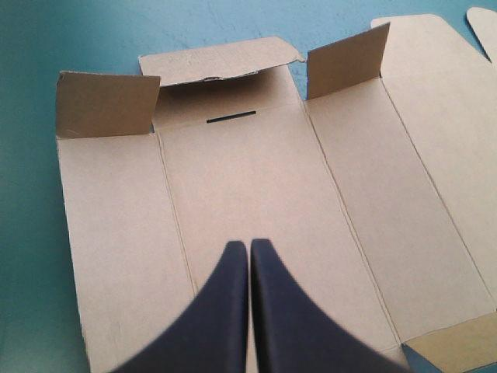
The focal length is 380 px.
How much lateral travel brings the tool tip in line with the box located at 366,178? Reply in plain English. Roughly 13.7 cm to the right.
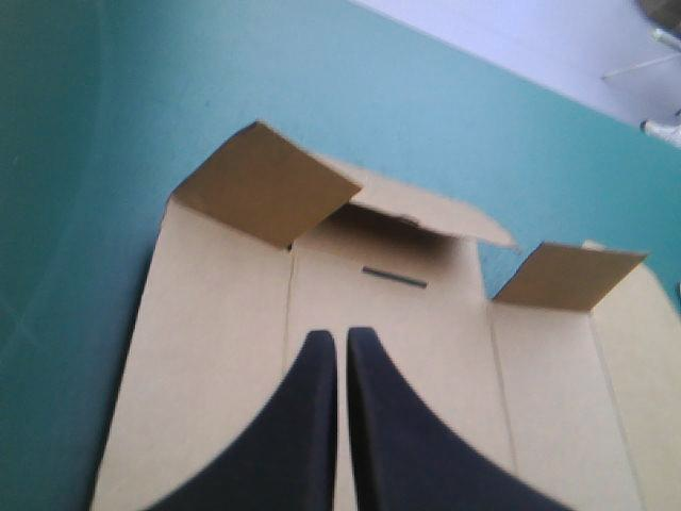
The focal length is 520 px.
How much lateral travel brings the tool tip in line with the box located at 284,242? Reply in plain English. Roughly 3.6 cm to the left.
